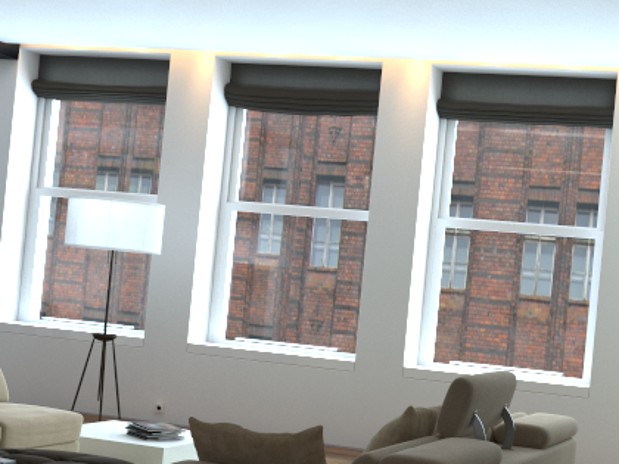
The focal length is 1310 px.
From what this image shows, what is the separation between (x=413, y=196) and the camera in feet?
32.8

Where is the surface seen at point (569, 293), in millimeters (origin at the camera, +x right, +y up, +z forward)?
(1973, -469, 9792)

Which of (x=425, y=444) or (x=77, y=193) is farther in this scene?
(x=77, y=193)

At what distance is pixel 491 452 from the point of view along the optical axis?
512 centimetres

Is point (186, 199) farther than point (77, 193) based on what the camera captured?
No

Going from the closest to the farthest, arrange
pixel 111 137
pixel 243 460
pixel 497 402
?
pixel 243 460, pixel 497 402, pixel 111 137

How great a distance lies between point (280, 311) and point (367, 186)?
125 centimetres

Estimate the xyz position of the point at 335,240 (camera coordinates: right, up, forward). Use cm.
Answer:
(21, -7, 1058)

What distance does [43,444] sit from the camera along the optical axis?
752cm

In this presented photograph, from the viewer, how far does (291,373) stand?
1029 cm

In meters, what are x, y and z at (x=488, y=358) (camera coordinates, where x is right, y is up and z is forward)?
(1.38, -0.98, 10.01)

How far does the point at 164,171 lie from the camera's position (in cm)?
1085

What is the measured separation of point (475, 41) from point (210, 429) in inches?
189

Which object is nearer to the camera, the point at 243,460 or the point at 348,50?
the point at 243,460

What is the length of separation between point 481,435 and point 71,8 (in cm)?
513

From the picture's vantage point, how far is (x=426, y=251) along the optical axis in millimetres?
10231

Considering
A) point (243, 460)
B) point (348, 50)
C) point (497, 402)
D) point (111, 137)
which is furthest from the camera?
point (111, 137)

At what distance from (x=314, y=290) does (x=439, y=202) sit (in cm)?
126

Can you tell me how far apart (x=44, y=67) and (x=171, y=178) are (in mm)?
1763

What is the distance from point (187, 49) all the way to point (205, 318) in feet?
7.18

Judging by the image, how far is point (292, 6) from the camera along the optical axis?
8418mm

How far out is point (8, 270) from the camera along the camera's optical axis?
37.8ft

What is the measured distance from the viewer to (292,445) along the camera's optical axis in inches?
185
